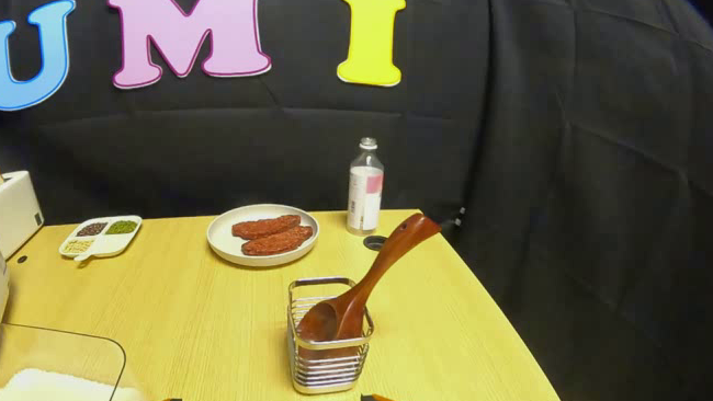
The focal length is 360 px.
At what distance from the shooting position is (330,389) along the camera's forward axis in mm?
309

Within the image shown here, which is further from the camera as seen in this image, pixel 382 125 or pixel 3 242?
pixel 382 125

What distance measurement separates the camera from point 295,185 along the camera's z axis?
0.85m

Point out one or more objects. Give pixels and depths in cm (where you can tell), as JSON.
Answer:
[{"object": "small bottle", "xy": [366, 187], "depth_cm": 63.6}, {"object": "wire chopstick holder", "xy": [329, 362]}, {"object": "wooden spoon", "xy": [383, 270], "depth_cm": 31.5}, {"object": "clear glass dish", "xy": [35, 394]}]

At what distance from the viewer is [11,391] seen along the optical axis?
0.19 metres

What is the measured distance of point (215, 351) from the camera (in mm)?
350

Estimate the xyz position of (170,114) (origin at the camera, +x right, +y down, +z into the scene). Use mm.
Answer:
(-392, -231, 682)

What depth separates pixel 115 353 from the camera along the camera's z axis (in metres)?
0.31

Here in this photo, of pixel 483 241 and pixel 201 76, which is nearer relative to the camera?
pixel 201 76

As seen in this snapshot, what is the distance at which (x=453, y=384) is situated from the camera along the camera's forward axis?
0.34m

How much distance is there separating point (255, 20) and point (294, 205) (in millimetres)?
521

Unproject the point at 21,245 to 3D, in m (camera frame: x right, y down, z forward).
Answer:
(-0.700, 0.080, 0.492)

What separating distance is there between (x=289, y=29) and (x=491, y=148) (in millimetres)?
639

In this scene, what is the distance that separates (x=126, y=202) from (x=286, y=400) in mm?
679

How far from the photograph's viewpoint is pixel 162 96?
2.170ft

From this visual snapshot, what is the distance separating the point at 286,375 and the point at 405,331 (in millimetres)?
164

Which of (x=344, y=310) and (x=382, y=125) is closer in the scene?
(x=344, y=310)

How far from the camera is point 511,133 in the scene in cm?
89.6
